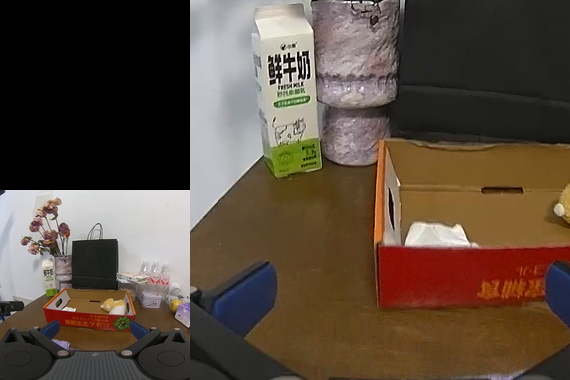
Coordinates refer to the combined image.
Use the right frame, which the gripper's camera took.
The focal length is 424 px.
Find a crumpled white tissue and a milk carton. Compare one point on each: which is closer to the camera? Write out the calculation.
Crumpled white tissue: at (437, 234), depth ≈ 44.6 cm
Milk carton: at (288, 91), depth ≈ 53.5 cm
Compare the depths: 44.6 < 53.5
Closer: crumpled white tissue
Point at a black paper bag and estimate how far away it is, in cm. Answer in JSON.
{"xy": [496, 46], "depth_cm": 52.7}
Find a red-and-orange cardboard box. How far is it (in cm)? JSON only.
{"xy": [533, 281], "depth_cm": 34.4}
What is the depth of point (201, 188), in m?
0.813
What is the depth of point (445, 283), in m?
0.340
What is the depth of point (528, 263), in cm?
33.3
